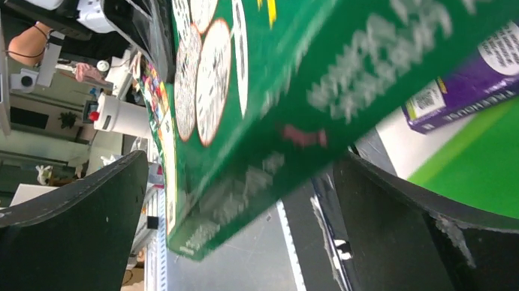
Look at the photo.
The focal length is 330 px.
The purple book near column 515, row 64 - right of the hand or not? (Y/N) Y.
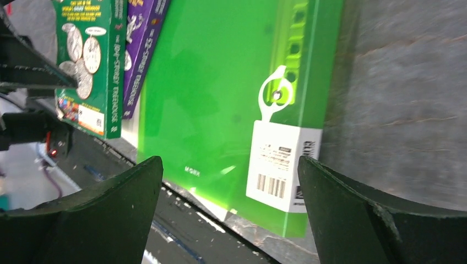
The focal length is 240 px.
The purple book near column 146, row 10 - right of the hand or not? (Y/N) N.
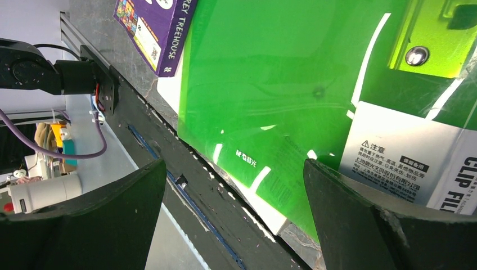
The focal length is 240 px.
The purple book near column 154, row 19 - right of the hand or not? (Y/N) N.
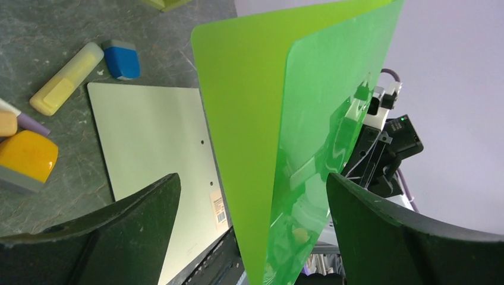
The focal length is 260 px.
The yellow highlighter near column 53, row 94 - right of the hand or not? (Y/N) N.
